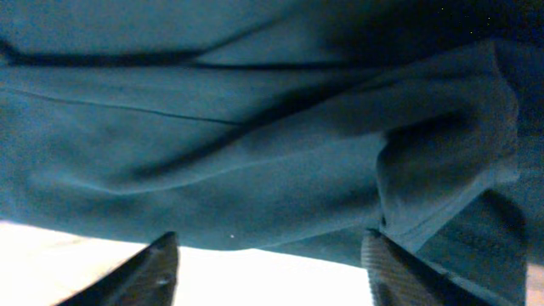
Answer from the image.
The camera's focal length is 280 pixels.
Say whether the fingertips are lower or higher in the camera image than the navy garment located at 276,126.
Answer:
Lower
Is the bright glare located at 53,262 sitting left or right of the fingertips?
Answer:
Left
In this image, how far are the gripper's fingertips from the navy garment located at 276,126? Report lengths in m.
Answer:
~0.075 m
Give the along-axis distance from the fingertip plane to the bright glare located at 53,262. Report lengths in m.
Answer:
~0.122 m
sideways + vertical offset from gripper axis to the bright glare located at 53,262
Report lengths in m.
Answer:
Left: 0.209 m, down: 0.135 m
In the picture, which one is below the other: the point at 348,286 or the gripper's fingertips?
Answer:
The point at 348,286
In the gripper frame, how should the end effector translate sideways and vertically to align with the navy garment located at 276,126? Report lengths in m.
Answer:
Right: 0.004 m, up: 0.021 m
